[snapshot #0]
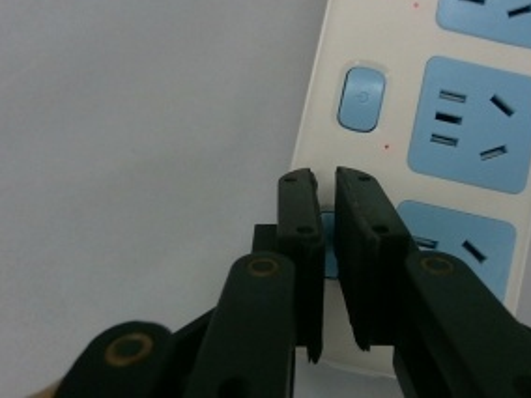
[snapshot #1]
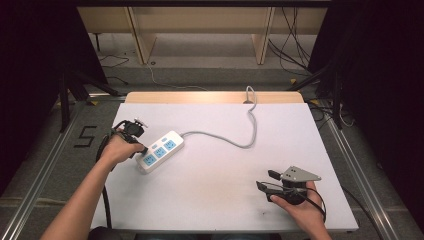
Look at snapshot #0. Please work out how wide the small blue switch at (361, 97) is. 1.1 centimeters.
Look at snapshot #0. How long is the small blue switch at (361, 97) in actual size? 1.8 centimeters.
